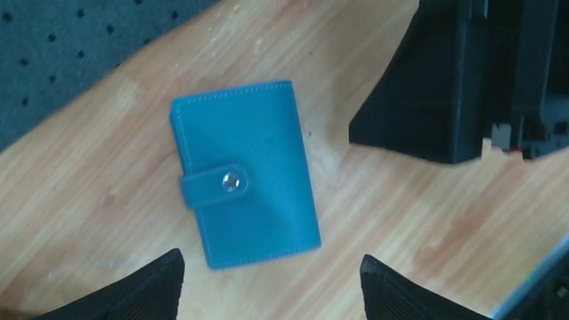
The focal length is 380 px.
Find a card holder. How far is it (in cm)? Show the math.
Pixel: (245, 180)
Endpoints: (228, 90), (259, 261)
Span in pixels = sqrt((259 - 228)^2 + (261 - 90)^2) = 174 px
Actual span ≈ 10.4 cm
Depth = focal length * actual span / span in pixels = 380 * 10.4 / 174 = 22.7 cm
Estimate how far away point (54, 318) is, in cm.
8.4
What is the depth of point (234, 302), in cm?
26.2
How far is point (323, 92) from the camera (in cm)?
24.4
